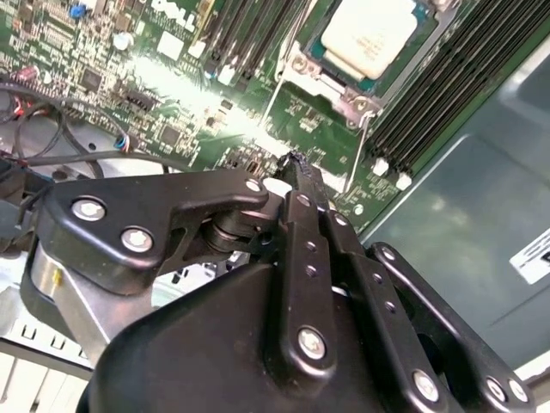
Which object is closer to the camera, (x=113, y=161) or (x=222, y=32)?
(x=222, y=32)

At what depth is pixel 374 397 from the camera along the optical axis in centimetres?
6.9

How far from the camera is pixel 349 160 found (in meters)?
0.24

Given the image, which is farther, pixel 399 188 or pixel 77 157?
pixel 399 188

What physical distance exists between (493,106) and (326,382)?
0.22 metres

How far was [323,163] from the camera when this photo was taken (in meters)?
0.25

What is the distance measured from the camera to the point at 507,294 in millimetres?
150

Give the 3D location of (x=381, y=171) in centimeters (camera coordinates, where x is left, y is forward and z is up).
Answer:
(-7.1, 22.7, 2.1)

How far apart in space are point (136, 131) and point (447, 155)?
0.21 metres

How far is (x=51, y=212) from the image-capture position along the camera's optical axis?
0.07 m

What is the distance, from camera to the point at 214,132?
0.23 m

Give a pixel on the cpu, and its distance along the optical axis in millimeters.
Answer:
[369, 35], 193 millimeters

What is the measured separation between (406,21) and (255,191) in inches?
5.76

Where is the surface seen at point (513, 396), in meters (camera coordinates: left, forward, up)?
(-0.060, 0.084, -0.048)

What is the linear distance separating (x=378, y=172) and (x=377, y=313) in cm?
15.8

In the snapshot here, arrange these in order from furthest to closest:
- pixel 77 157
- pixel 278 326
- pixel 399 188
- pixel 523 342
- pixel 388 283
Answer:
pixel 399 188 → pixel 77 157 → pixel 523 342 → pixel 388 283 → pixel 278 326

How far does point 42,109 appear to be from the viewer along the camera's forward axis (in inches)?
8.84

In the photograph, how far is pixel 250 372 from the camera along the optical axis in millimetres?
62
